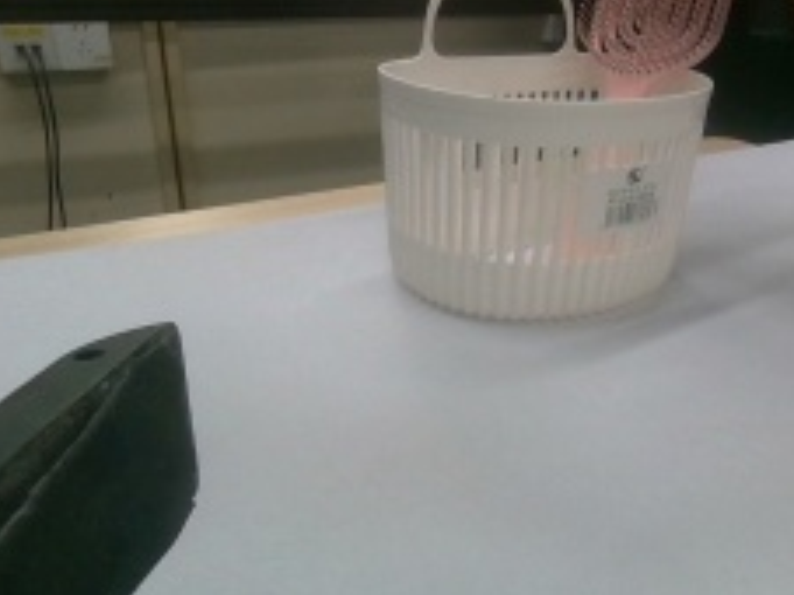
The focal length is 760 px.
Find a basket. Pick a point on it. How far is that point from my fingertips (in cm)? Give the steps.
Where the fingertips would meet: at (545, 351), depth ≈ 11.4 cm
Basket: at (536, 169), depth ≈ 30.5 cm
Ahead = object depth - fingertip depth = 30.5 - 11.4 = 19.1 cm
Right of the fingertips ≈ 1.3 cm
Down from the fingertips ≈ -6.0 cm
Total distance = √(ahead² + right² + down²) = √(19.1² + 1.3² + (-6.0)²) = 20.1 cm
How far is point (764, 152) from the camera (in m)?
0.619
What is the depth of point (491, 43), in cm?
164.7
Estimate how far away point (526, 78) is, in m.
0.400
